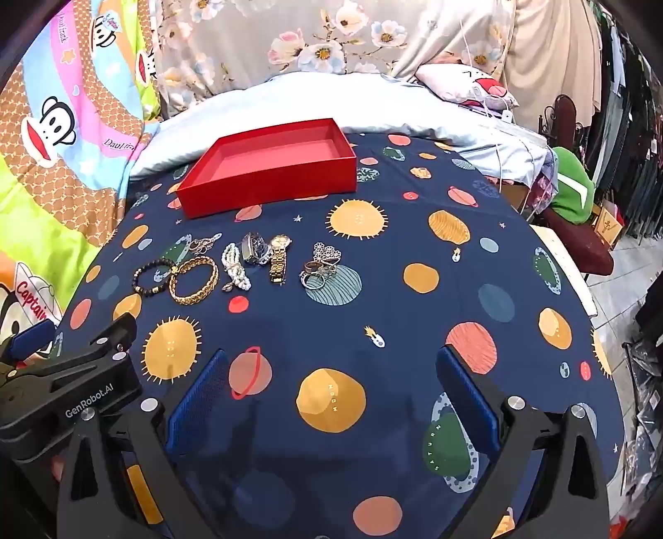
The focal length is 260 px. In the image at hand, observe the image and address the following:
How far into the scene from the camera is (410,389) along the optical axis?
0.161 m

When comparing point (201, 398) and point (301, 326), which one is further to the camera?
point (301, 326)

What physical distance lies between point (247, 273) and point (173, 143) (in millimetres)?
533

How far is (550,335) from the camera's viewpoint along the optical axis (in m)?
0.173

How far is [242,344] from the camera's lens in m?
0.191

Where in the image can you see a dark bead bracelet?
(151, 275)

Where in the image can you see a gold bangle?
[194,280]

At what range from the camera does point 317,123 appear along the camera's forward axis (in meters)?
0.447

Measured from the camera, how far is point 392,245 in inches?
10.09

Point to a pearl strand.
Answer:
[235,265]

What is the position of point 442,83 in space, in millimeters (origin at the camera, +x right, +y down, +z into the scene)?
(449, -803, 755)

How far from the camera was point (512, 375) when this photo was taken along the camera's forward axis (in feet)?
0.511

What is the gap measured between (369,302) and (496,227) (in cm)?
20.7

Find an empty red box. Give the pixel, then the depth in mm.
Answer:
(269, 178), 291 mm

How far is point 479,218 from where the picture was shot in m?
0.286

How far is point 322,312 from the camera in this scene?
0.686 ft

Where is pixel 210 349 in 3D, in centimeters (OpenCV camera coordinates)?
(-10.1, 5.8, 18.9)

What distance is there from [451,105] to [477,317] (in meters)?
0.919

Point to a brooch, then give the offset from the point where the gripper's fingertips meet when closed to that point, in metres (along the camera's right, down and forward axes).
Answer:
(321,265), offset (-0.012, -0.049, 0.113)

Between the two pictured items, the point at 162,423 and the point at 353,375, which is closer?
the point at 162,423

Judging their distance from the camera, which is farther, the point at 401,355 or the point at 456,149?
the point at 456,149

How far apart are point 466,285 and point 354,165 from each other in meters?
0.191
